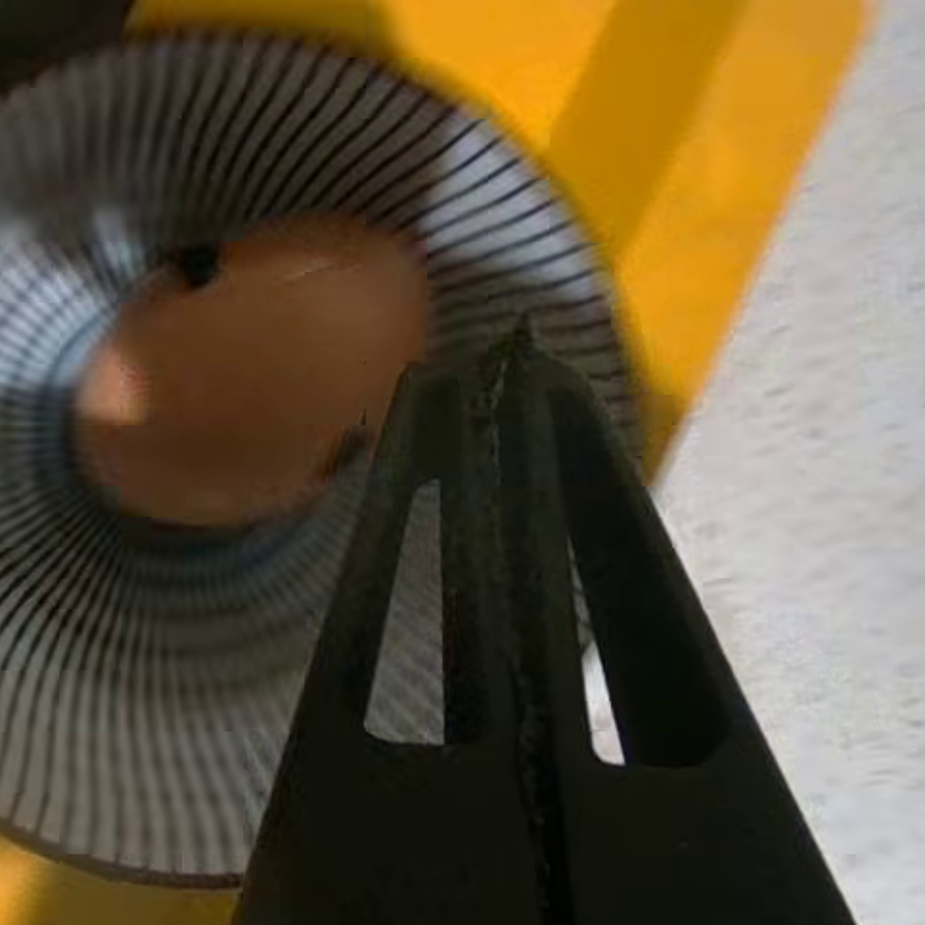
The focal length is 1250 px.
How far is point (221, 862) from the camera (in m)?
0.166
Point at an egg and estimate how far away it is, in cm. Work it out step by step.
Pixel: (249, 364)
Endpoints: (121, 510), (377, 228)
Apparent size = √((377 - 121)² + (510 - 228)²) = 381 px
Actual size ≈ 5.6 cm
Distance from the camera = focal length · actual size / apparent size = 1250 · 5.6 / 381 = 18.4 cm
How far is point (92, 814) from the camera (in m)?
0.160
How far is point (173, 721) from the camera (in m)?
0.176
